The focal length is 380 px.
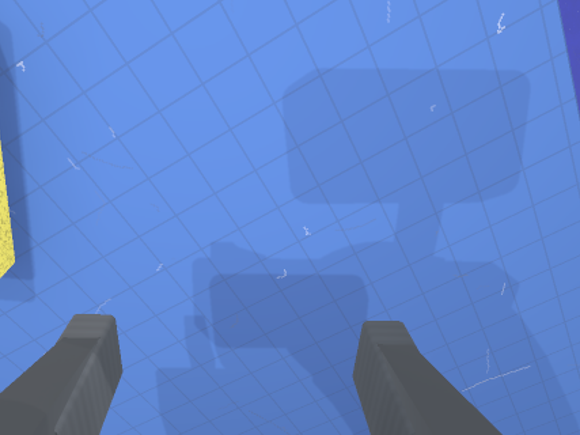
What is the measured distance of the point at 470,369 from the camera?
226 mm

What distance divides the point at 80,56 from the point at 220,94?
5.1cm

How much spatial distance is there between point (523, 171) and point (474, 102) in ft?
0.14

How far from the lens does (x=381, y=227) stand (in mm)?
177

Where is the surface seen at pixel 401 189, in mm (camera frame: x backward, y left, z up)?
(-170, -47, 12)

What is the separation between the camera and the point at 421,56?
146 mm

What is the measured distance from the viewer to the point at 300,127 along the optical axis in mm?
151

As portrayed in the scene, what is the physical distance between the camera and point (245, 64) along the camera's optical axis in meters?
0.14

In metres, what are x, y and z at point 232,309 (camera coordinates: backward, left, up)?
(-0.185, 0.029, -0.045)

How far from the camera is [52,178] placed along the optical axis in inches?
5.67

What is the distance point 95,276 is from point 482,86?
0.18 metres

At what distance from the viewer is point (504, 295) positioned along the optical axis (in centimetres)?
20.5

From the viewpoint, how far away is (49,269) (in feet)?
0.53

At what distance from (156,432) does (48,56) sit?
206mm

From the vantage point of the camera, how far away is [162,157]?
0.15 m

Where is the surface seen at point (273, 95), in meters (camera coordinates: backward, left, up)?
(-0.144, 0.007, 0.047)
